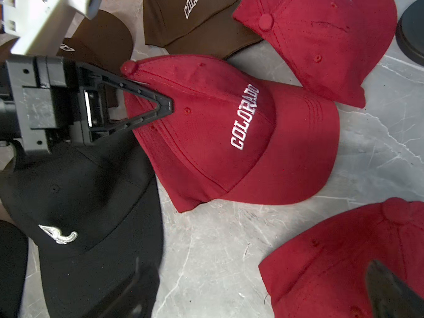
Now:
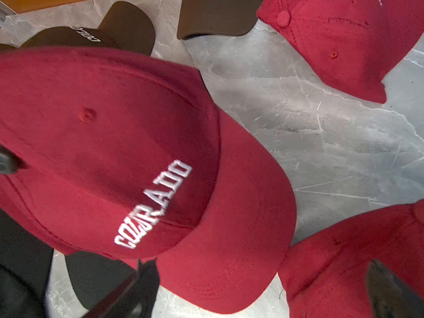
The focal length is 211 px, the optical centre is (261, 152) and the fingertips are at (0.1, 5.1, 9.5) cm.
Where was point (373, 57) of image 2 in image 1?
[354, 61]
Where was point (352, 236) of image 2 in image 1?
[330, 236]
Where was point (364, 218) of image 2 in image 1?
[339, 219]
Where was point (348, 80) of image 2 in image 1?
[331, 84]
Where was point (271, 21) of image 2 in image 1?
[252, 25]
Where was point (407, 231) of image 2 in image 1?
[378, 229]
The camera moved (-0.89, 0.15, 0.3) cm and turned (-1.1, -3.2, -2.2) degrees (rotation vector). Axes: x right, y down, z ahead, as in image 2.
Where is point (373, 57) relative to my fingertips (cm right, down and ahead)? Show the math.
Same point in image 1: (354, 61)
Lens distortion: small
Corrected for the turn = (354, 61) rotated by (1.1, 3.2, 2.2) degrees = (373, 58)
Shift in y = 58 - 57 = 1 px, too small to triangulate
Depth: about 22.1 cm
Right of the camera: about 11.8 cm
Down from the camera: about -9.2 cm
From the fingertips = (right, down, depth) - fingertips = (11.8, -9.2, 22.1) - (0.1, 5.1, 9.5) = (11.7, -14.3, 12.6) cm
Between the fingers? no
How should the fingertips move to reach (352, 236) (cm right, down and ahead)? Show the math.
Same point in image 1: (330, 236)
Lens distortion: small
Corrected for the turn = (330, 236) rotated by (1.1, 3.2, 2.2) degrees = (339, 236)
Shift in x = 339 - 352 = -13 px
Pixels from centre = 339 - 261 = 78 px
Depth = (focal length * move right - pixels from centre * move ahead) / shift = (211 * (-0.89) - 78 * 0.3) / (-13) = (-187.79 - 23.4) / (-13) = -211.19 / (-13) = 16.2 cm
Right of the camera: about 7.1 cm
Down from the camera: about 6.0 cm
From the fingertips = (right, down, depth) - fingertips = (7.1, 6.0, 16.2) - (0.1, 5.1, 9.5) = (7.0, 0.9, 6.7) cm
Between the fingers? no
